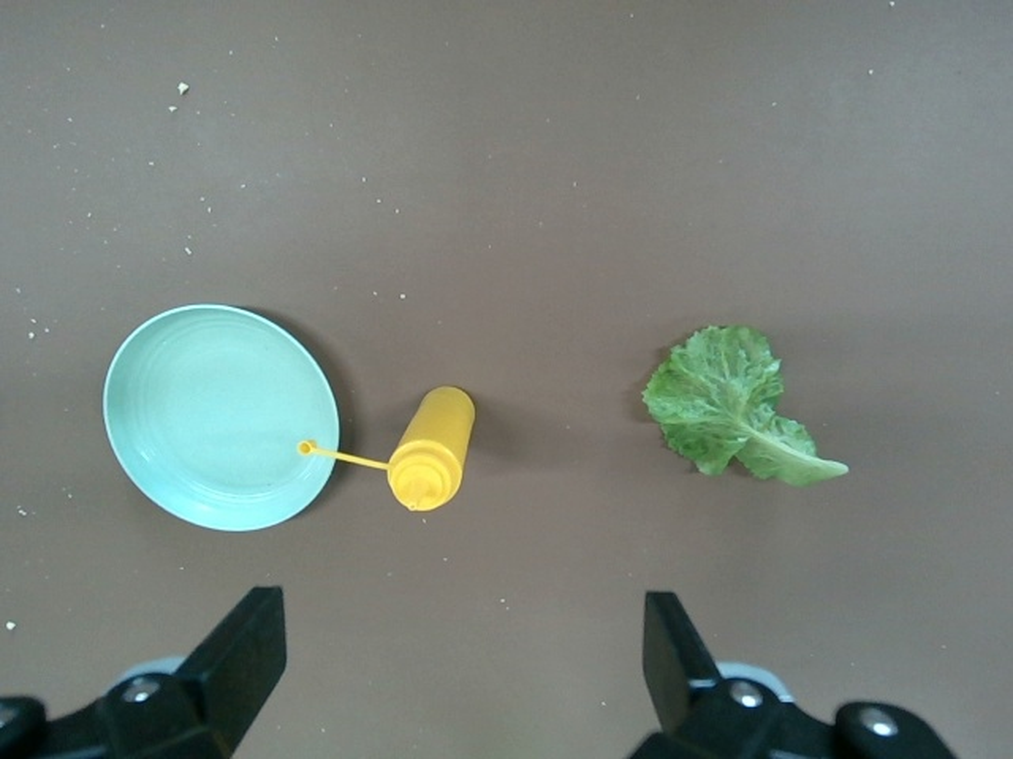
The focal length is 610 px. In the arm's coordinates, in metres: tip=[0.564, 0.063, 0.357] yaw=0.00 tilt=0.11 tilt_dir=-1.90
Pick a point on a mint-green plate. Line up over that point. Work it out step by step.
Mint-green plate: pixel (212, 399)
Where the gripper would land: (508, 359)
Error right in the image ≈ -0.255 m
Error up in the image ≈ -0.033 m
Image right, in the arm's axes = (cos(yaw), sin(yaw)) = (cos(0.00), sin(0.00)) = (1.000, 0.000)
Image up, in the arm's axes = (-sin(yaw), cos(yaw)) = (0.000, 1.000)
Move = error right × image right + error up × image up = -0.255 × (1.000, 0.000) + (-0.033) × (0.000, 1.000) = (-0.255, -0.033) m
Goal = tip + move = (0.564, 0.063) + (-0.255, -0.033) = (0.309, 0.030) m
Distance to move = √((-0.255)² + (-0.033)²) = 0.257 m
Lined up before the move (within 0.02 m)? 0.257 ≥ 0.02, so no
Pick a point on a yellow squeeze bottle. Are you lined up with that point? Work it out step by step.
Yellow squeeze bottle: pixel (428, 462)
Where the gripper would land: (508, 359)
Error right in the image ≈ -0.045 m
Error up in the image ≈ -0.036 m
Image right, in the arm's axes = (cos(yaw), sin(yaw)) = (cos(0.00), sin(0.00)) = (1.000, 0.000)
Image up, in the arm's axes = (-sin(yaw), cos(yaw)) = (0.000, 1.000)
Move = error right × image right + error up × image up = -0.045 × (1.000, 0.000) + (-0.036) × (0.000, 1.000) = (-0.045, -0.036) m
Goal = tip + move = (0.564, 0.063) + (-0.045, -0.036) = (0.519, 0.027) m
Distance to move = √((-0.045)² + (-0.036)²) = 0.058 m
Lined up (within 0.02 m)? 0.058 ≥ 0.02, so no
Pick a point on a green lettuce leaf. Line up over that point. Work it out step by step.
Green lettuce leaf: pixel (713, 396)
Where the gripper would land: (508, 359)
Error right in the image ≈ 0.167 m
Error up in the image ≈ -0.027 m
Image right, in the arm's axes = (cos(yaw), sin(yaw)) = (cos(0.00), sin(0.00)) = (1.000, 0.000)
Image up, in the arm's axes = (-sin(yaw), cos(yaw)) = (0.000, 1.000)
Move = error right × image right + error up × image up = 0.167 × (1.000, 0.000) + (-0.027) × (0.000, 1.000) = (0.167, -0.027) m
Goal = tip + move = (0.564, 0.063) + (0.167, -0.027) = (0.731, 0.036) m
Distance to move = √(0.167² + (-0.027)²) = 0.169 m
Lined up before the move (within 0.02 m)? 0.169 ≥ 0.02, so no
